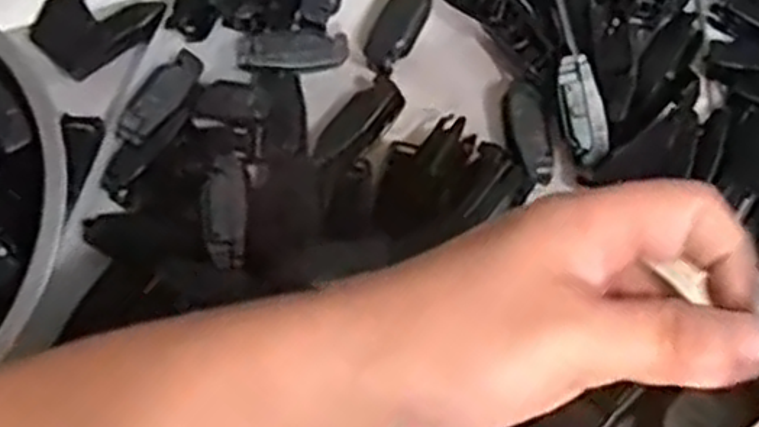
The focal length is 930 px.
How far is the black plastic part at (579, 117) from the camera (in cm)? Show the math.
Opposite edges: (568, 53), (594, 165)
Physical size ≈ 5.0 cm
Apparent size = sqrt((594 - 568)^2 + (165 - 53)^2) = 115 px
Depth = focal length * physical size / apparent size = 930 * 5.0 / 115 = 40.4 cm
